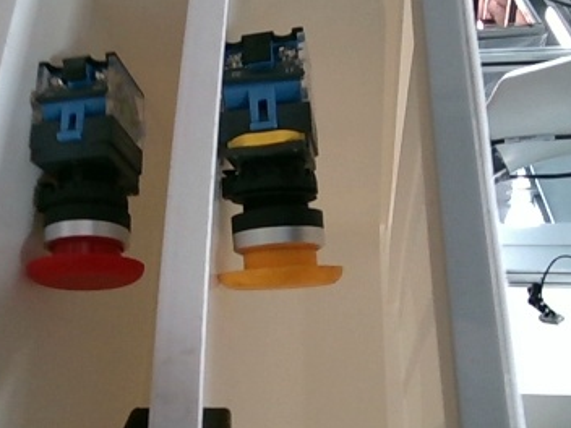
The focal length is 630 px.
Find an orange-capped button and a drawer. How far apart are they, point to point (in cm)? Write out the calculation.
Orange-capped button: pixel (278, 192), depth: about 19.3 cm
Drawer: pixel (184, 102), depth: about 17.4 cm
Difference across the image: about 3.7 cm
Depth difference = 19.3 - 17.4 = 1.9 cm
Straight-line distance = sqrt(difference across the image^2 + depth difference^2) = sqrt(3.7^2 + 1.9^2) = 4.2 cm
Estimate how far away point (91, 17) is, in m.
0.24
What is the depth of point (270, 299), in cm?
36.0
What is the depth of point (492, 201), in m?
0.14
